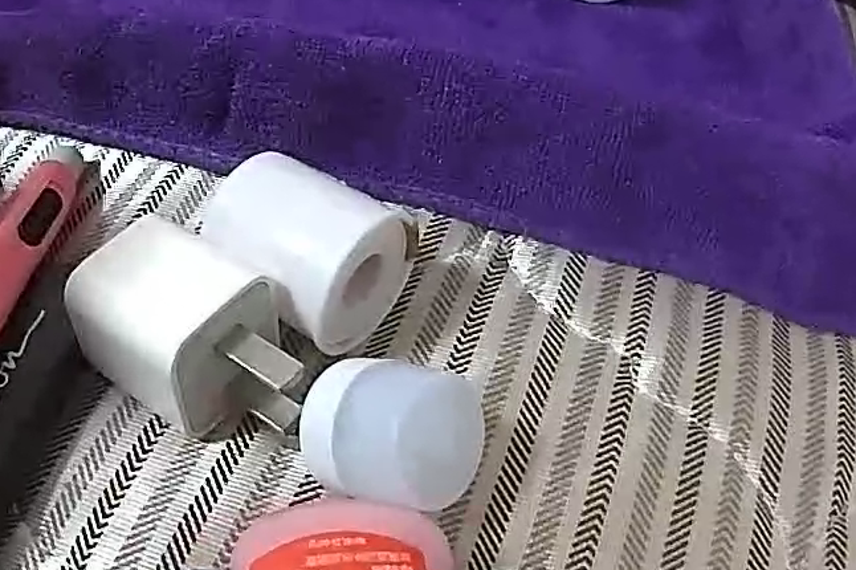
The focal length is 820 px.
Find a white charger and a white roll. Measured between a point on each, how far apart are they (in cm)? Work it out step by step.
White charger: pixel (171, 321), depth: about 12.9 cm
White roll: pixel (333, 249), depth: about 13.7 cm
Difference in the image plane: about 2.9 cm
Depth difference = 13.7 - 12.9 = 0.8 cm
Distance = sqrt(difference in the image plane^2 + depth difference^2) = sqrt(2.9^2 + 0.8^2) = 3.0 cm
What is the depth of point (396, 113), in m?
0.16
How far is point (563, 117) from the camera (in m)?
0.15
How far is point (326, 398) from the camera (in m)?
0.12
